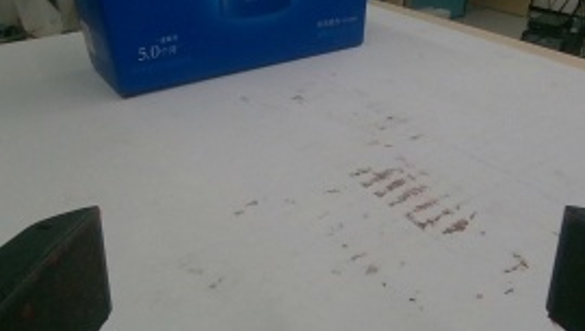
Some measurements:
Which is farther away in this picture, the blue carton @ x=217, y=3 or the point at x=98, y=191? blue carton @ x=217, y=3
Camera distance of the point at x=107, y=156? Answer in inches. 13.6
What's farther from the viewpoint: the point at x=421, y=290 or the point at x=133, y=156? point at x=133, y=156
